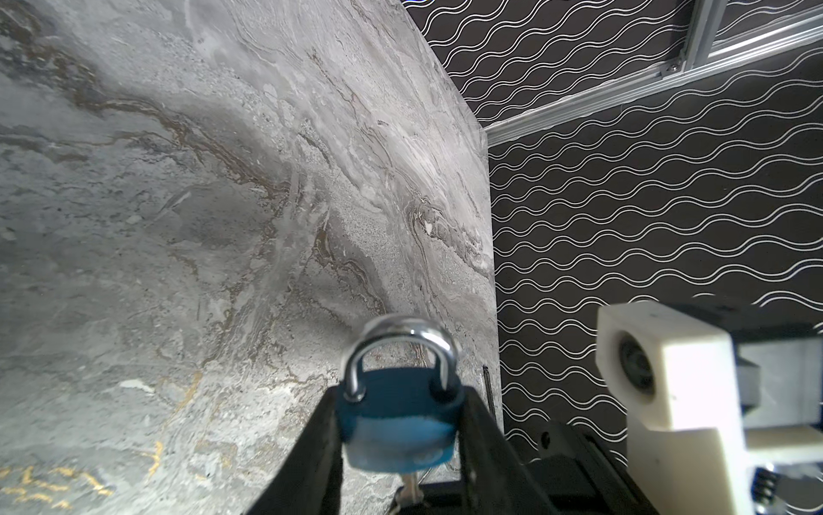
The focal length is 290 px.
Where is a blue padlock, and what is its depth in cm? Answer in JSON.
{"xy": [398, 406], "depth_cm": 8.0}
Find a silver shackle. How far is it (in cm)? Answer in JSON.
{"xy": [390, 328], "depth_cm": 7.2}
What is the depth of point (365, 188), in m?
0.309
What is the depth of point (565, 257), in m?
0.611
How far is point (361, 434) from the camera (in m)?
0.078
